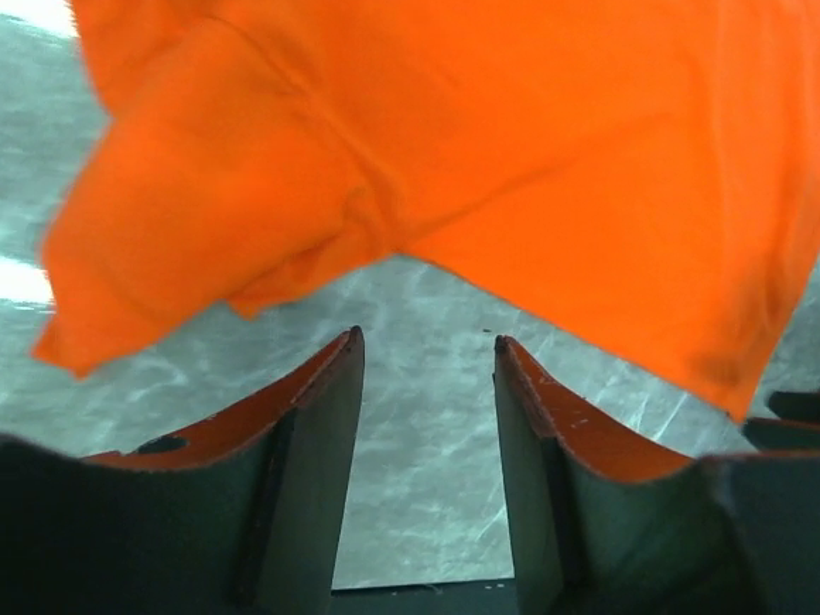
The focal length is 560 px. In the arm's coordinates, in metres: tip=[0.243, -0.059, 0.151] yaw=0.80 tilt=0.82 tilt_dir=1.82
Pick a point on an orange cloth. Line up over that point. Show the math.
Orange cloth: pixel (619, 130)
Spot straight below the gripper: (302, 265)
Offset right in the image ≈ 0.199 m
Offset up in the image ≈ 0.068 m
Image right, in the arm's axes = (cos(yaw), sin(yaw)) = (cos(0.80), sin(0.80)) = (0.697, 0.717)
Image up, in the arm's axes = (-sin(yaw), cos(yaw)) = (-0.717, 0.697)
Move = offset right · image right + offset up · image up = 0.199 · (0.697, 0.717) + 0.068 · (-0.717, 0.697) = (0.090, 0.190) m
New position = tip + move = (0.243, -0.059) + (0.090, 0.190) = (0.333, 0.131) m
Distance to move = √(0.090² + 0.190²) = 0.210 m
Lined up to begin with (within 0.02 m)? 0.210 ≥ 0.02, so no
